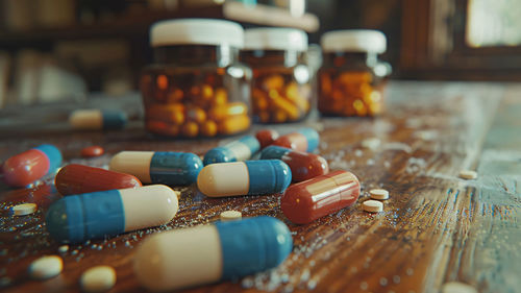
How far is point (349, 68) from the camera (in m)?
0.27
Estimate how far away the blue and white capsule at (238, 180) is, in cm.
14.2
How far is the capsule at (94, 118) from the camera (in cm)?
24.0
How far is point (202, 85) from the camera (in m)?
0.20
